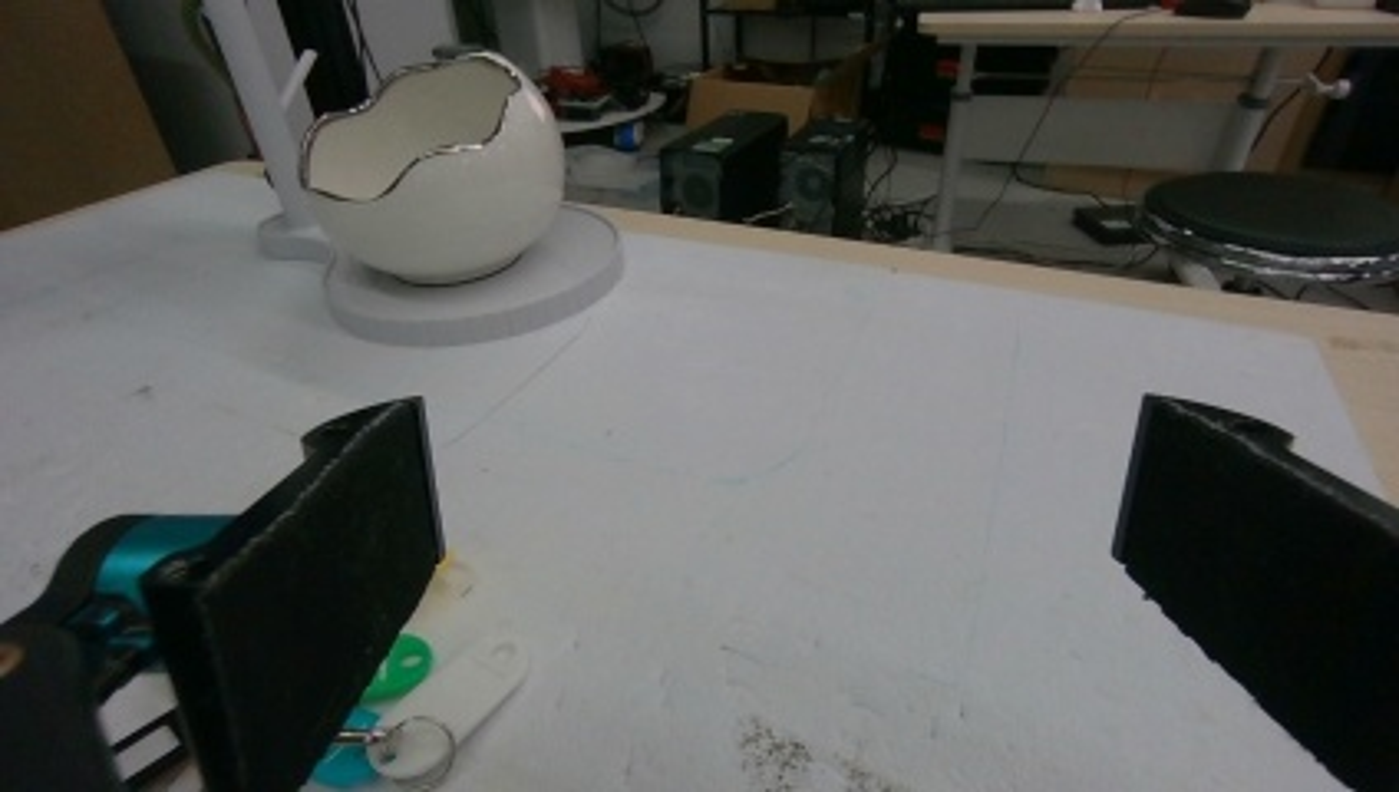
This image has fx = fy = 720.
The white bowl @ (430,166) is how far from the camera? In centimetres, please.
~32.0cm
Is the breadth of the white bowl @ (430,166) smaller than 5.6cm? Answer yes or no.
No
